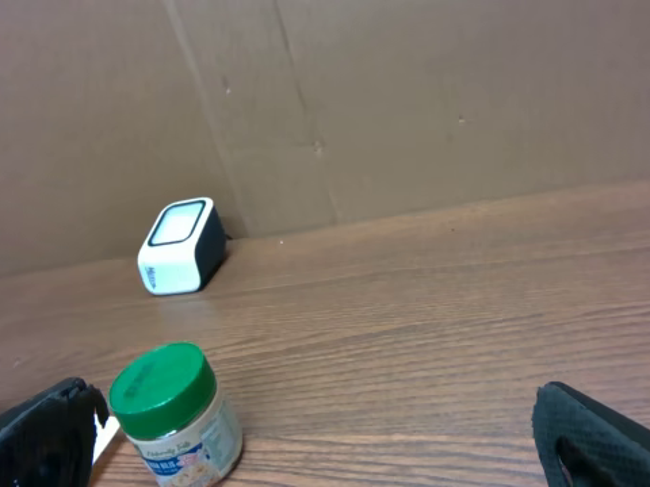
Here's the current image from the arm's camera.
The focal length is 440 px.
<question>How far are the gripper fingertips from the green-lidded jar?</question>
<answer>~20.7 cm.</answer>
